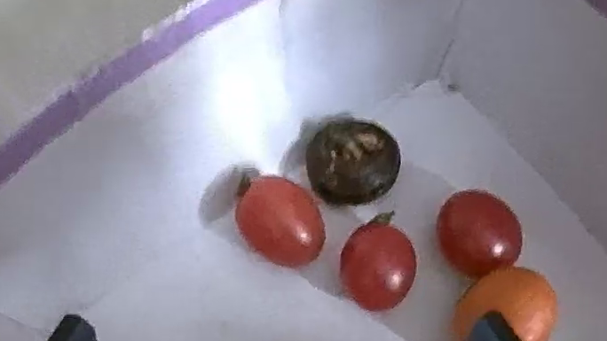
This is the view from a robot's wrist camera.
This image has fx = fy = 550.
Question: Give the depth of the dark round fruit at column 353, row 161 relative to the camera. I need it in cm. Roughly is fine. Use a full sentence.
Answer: The dark round fruit at column 353, row 161 lies at roughly 23 centimetres from the camera.

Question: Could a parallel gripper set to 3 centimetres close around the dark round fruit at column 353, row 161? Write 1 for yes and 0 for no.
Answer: 0

